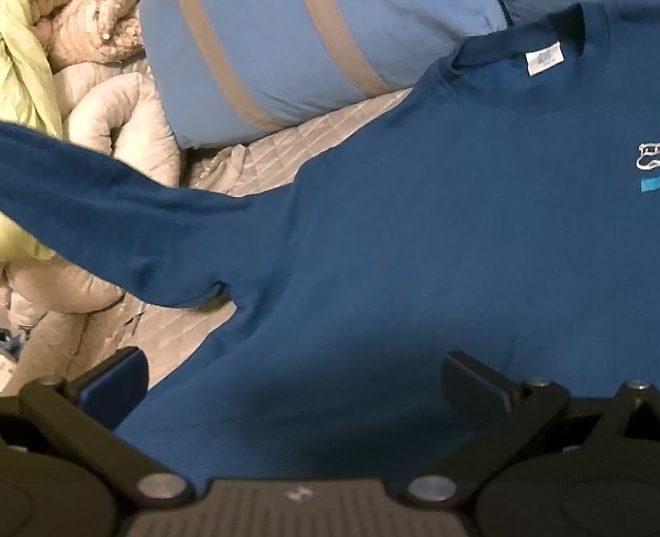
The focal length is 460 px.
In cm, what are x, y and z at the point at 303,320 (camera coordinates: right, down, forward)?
(-2.0, 4.0, 35.7)

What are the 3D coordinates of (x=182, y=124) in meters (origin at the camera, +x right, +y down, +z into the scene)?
(-0.249, -0.243, 0.729)

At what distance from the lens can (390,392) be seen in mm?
264

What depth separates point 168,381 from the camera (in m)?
0.35

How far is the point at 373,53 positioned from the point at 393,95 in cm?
6.6

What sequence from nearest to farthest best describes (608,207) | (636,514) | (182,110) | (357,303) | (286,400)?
(636,514), (608,207), (286,400), (357,303), (182,110)

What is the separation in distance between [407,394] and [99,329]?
0.61 metres

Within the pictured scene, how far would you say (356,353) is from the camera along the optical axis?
0.994 ft

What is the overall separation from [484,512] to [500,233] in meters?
0.27

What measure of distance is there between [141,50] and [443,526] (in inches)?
35.93

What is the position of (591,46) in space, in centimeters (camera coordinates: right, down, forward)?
(22.7, -18.4, 31.5)

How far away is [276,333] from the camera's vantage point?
0.36 metres

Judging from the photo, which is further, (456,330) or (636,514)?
(456,330)

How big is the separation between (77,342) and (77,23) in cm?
57.9

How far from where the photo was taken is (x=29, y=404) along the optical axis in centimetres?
7.2

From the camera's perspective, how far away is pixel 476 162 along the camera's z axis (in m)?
0.35

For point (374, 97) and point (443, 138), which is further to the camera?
point (374, 97)

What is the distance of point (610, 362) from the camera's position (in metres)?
0.19

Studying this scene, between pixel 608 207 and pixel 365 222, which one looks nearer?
pixel 608 207

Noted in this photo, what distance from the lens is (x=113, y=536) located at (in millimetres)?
44

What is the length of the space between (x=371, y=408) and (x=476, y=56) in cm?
35.9

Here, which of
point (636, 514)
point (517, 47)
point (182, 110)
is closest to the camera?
point (636, 514)

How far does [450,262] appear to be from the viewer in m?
0.31
